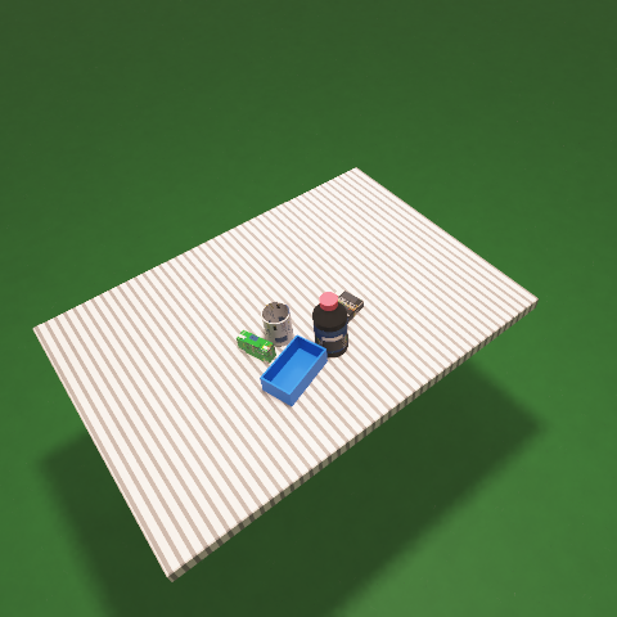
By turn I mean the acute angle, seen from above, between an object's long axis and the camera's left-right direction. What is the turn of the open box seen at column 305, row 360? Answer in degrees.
55
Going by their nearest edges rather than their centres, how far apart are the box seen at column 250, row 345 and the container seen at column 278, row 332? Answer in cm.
1.4
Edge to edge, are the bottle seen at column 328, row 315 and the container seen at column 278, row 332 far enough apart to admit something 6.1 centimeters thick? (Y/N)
N
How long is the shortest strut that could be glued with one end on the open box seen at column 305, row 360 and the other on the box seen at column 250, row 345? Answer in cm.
2.2
